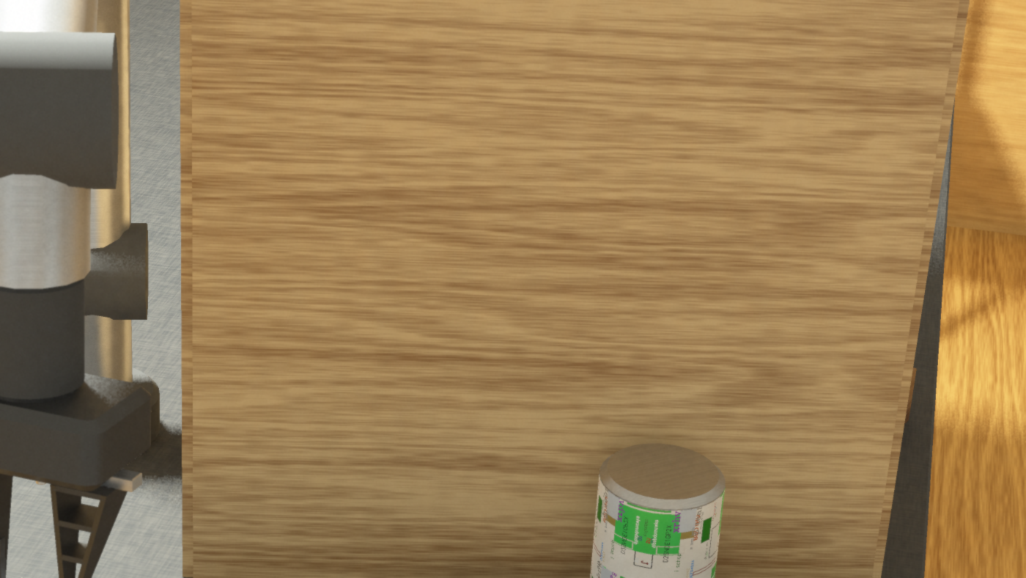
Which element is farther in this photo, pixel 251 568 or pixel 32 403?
pixel 251 568

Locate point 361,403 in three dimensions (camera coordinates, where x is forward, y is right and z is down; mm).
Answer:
(1298, -90, 68)

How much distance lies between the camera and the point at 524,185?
4.082 ft

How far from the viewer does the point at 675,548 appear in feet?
4.13

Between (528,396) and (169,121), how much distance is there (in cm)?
84.5

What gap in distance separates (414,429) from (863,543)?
293 millimetres

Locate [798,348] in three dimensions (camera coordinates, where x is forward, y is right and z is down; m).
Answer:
(1.300, 0.170, 0.036)

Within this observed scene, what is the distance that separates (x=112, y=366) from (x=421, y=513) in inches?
10.24

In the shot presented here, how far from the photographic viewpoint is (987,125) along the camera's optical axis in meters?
3.74

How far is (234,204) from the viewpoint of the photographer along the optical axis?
4.063 ft

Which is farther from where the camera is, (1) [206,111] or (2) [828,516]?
(2) [828,516]

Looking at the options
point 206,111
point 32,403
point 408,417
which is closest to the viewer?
point 32,403

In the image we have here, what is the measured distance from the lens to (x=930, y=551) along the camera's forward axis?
283.0 cm

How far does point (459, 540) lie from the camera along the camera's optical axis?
4.404 feet

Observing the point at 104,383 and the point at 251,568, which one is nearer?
the point at 104,383

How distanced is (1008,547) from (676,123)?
1.76 meters

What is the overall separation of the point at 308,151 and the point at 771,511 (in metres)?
0.37

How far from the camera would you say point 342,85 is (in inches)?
47.72

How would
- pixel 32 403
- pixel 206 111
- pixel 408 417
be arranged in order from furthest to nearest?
pixel 408 417 → pixel 206 111 → pixel 32 403

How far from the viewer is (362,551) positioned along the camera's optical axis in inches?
52.81

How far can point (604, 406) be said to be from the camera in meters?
1.31

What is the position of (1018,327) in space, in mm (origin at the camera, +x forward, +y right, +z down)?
(3466, 803, 61)

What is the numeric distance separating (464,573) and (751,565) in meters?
0.18
